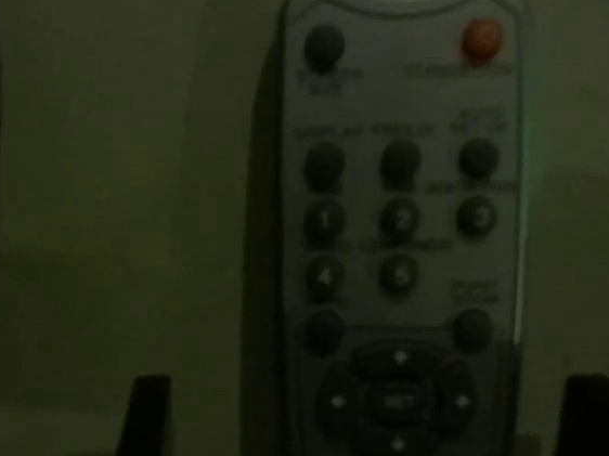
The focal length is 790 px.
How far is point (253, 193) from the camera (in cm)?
14.9
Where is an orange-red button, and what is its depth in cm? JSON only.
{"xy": [483, 29], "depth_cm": 13.1}
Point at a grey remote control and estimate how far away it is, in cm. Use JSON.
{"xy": [402, 172], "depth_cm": 13.5}
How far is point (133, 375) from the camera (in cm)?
16.1
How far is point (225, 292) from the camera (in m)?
0.15
